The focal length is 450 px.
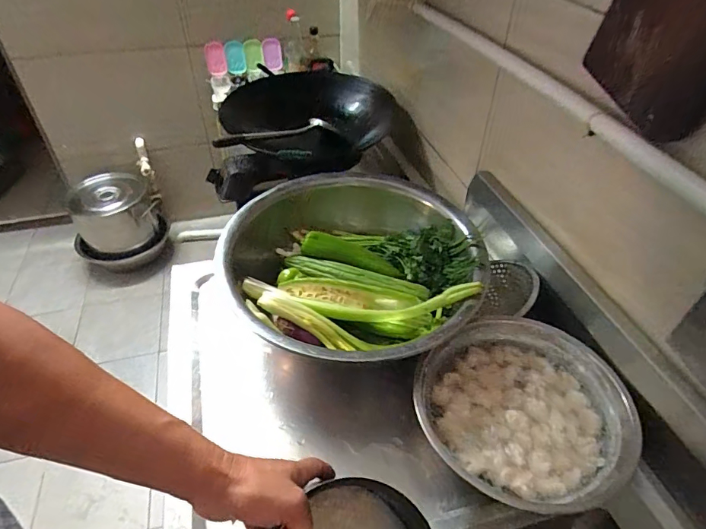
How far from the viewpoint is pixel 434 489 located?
1.894ft

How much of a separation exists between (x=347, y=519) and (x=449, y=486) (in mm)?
184

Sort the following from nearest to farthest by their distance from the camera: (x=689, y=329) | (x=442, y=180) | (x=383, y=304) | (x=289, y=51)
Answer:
(x=689, y=329) → (x=383, y=304) → (x=442, y=180) → (x=289, y=51)

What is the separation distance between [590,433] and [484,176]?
54.8 centimetres

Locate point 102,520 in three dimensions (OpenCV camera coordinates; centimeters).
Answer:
(-68.4, 69.8, 123.2)

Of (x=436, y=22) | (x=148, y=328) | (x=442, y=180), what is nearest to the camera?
(x=436, y=22)

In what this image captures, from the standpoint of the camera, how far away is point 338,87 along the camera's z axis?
139.6 centimetres

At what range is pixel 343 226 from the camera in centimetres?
91.4

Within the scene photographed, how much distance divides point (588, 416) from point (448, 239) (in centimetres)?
34.8

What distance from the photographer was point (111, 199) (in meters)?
2.029

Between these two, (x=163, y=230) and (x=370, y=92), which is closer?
(x=370, y=92)

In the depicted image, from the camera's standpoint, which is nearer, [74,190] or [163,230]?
[74,190]

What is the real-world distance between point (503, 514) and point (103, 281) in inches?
77.92

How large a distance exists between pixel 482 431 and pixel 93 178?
6.610 feet

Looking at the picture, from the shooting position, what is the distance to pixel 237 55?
183.2 centimetres

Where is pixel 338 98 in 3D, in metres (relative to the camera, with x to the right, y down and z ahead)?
(-0.044, -0.517, 1.404)

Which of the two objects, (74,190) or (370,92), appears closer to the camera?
(370,92)

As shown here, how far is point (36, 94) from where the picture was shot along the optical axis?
2.124 metres

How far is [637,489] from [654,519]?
0.120ft

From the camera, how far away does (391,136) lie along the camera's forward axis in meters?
1.225

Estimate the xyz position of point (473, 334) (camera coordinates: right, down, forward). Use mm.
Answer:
(184, 107, 688)

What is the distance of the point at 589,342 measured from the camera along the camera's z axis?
2.116ft

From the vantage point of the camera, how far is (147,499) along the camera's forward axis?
1252 millimetres
